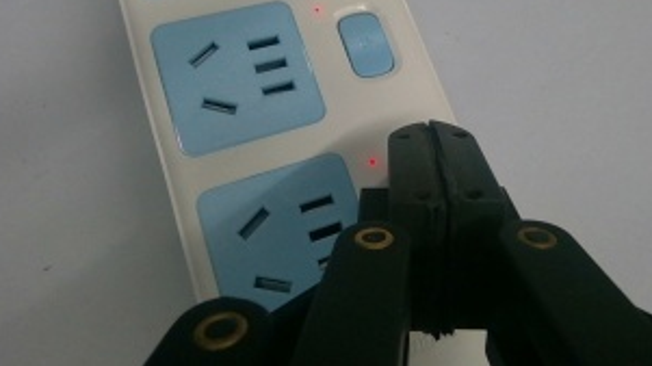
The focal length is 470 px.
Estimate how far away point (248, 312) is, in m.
0.060
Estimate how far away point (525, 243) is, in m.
0.071
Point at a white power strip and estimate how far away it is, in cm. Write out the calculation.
Pixel: (287, 72)
Opposite edges: (147, 100), (415, 29)
Span in pixels = √((415 − 147)² + (100 − 29)²) = 277 px
True span ≈ 6.8 cm
Depth = focal length × true span / span in pixels = 470 × 6.8 / 277 = 11.5 cm
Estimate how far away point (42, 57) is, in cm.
13.2
